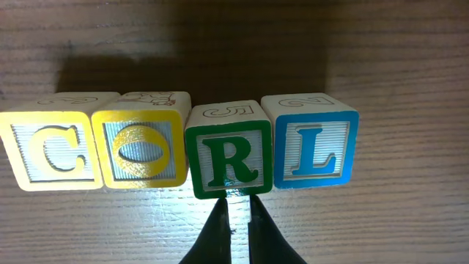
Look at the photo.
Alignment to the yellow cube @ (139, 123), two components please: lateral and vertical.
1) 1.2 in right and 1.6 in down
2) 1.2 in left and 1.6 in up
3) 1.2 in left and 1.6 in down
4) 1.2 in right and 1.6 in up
2)
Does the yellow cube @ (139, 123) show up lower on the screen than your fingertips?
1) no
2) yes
1)
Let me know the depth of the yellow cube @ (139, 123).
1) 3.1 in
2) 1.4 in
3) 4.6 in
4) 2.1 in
1)
